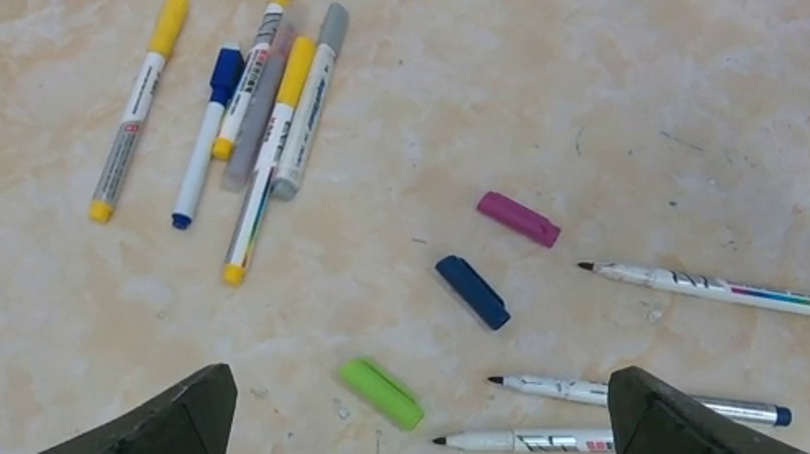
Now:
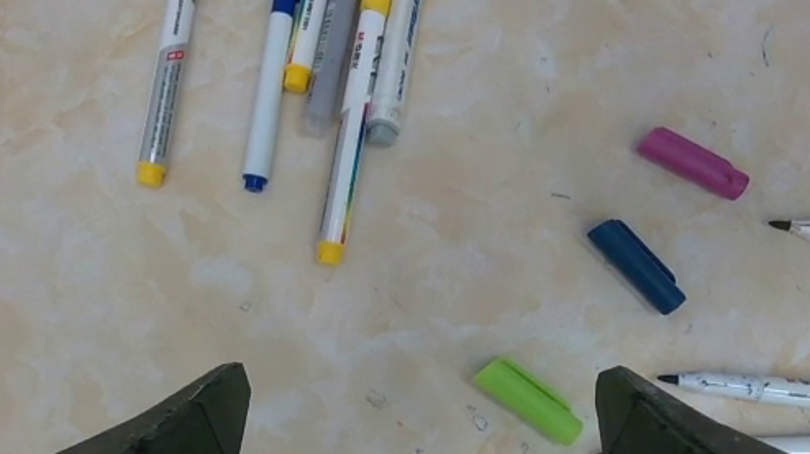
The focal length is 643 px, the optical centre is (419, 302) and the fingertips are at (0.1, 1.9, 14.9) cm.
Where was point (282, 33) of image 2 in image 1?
[215, 117]
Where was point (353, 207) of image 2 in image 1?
[255, 242]
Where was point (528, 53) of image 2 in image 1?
[401, 139]
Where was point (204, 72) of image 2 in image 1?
[153, 143]
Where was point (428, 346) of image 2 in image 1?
[305, 350]
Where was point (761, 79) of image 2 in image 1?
[574, 164]
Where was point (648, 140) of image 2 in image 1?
[484, 200]
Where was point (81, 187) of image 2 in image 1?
[43, 221]
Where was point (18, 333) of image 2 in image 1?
out of view
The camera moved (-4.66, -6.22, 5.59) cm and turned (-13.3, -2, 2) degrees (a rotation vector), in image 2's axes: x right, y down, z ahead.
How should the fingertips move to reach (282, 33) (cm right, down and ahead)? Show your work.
In image 1: (215, 117)
Lens distortion: small
Corrected for the turn = (215, 117) rotated by (13.3, 2, -2) degrees = (211, -48)
Shift in y = -48 - 33 = -81 px
Pixels from centre = -48 - 302 = -350 px
Depth = (focal length * move down - pixels from centre * move ahead) / shift = (643 * (-6.22) - (-350) * 5.59) / (-81) = (-3999.46 - (-1956.5)) / (-81) = -2042.96 / (-81) = 25.2 cm
Right of the camera = (x - centre x) * depth / focal length = (282 - 419) * 25.2 / 643 = -5.4 cm
Down from the camera = (y - centre y) * depth / focal length = (33 - 302) * 25.2 / 643 = -10.5 cm
Offset = (right, down, depth) - fingertips = (-5.4, -10.5, 25.2) - (0.1, 1.9, 14.9) = (-5.5, -12.4, 10.3) cm
Between the fingers? no
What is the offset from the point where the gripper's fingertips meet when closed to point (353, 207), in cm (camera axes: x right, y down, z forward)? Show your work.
In image 1: (255, 242)
Lens distortion: small
Corrected for the turn = (255, 242) rotated by (13.3, 2, -2) degrees = (267, 92)
Shift in y = 92 - 207 = -115 px
Pixels from centre = 92 - 302 = -210 px
Depth = (focal length * move down - pixels from centre * move ahead) / shift = (643 * (-6.22) - (-210) * 5.59) / (-115) = (-3999.46 - (-1173.9)) / (-115) = -2825.56 / (-115) = 24.6 cm
Right of the camera = (x - centre x) * depth / focal length = (353 - 419) * 24.6 / 643 = -2.5 cm
Down from the camera = (y - centre y) * depth / focal length = (207 - 302) * 24.6 / 643 = -3.6 cm
Offset = (right, down, depth) - fingertips = (-2.5, -3.6, 24.6) - (0.1, 1.9, 14.9) = (-2.6, -5.5, 9.7) cm
Between the fingers? no
